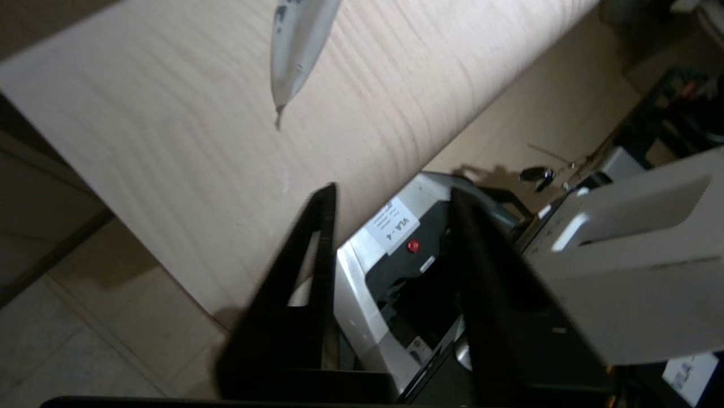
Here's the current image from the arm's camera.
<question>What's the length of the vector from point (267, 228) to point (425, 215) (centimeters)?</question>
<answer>61.6 cm</answer>
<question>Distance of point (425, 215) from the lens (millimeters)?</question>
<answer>808 mm</answer>
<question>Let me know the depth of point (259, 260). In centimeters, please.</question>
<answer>22.0 cm</answer>
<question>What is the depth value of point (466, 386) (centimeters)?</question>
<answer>37.9 cm</answer>
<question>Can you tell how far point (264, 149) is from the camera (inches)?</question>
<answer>9.0 in</answer>
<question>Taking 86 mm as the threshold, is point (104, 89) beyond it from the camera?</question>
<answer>yes</answer>
